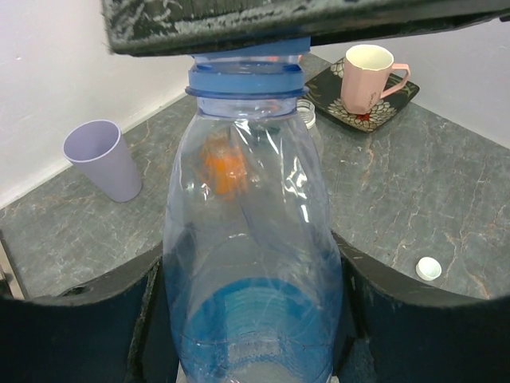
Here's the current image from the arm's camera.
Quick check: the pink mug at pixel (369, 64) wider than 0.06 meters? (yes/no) Yes.
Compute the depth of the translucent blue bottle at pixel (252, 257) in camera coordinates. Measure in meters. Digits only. 0.09
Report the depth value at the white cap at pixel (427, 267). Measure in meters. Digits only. 0.44
